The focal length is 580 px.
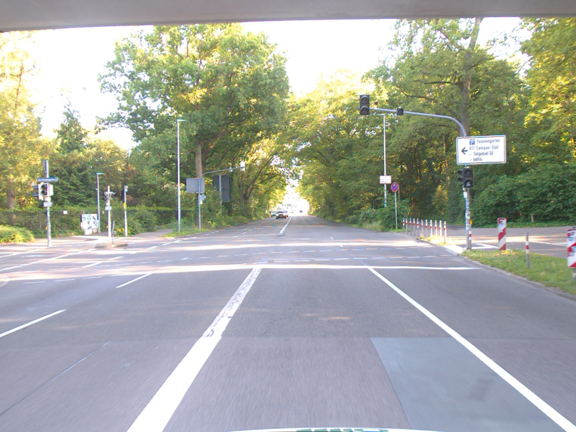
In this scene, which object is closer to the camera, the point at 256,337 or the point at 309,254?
the point at 256,337

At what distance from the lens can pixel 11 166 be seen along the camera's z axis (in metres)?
37.4

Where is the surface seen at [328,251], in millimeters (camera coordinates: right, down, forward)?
(1561, 1302, 22074)

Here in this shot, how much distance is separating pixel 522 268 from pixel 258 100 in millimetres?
42917

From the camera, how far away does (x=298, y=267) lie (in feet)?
52.2

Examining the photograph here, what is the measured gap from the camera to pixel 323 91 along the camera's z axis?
68588 mm

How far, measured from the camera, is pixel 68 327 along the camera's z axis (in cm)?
846

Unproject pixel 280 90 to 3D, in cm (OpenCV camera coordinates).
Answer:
(-60, -1035, 5045)

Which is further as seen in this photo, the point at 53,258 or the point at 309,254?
the point at 53,258

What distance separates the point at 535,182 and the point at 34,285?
32.2m

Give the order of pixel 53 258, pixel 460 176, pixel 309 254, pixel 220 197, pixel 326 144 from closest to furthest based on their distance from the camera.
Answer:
pixel 309 254 < pixel 53 258 < pixel 460 176 < pixel 220 197 < pixel 326 144

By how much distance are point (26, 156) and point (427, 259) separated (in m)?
28.7

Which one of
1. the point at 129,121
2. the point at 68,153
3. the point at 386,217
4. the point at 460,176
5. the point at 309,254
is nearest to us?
the point at 309,254

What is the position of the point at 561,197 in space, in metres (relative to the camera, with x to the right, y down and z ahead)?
(17.84, -1.12, 37.19)

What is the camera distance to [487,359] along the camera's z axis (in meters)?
6.04

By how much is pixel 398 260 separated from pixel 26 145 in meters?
28.3

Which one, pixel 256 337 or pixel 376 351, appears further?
pixel 256 337

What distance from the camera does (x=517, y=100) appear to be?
4270 centimetres

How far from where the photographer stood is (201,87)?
57.3m

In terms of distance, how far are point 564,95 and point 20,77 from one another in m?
35.2

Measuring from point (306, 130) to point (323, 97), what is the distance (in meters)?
5.53

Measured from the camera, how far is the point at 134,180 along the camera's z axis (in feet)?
261

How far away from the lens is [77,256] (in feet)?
83.0
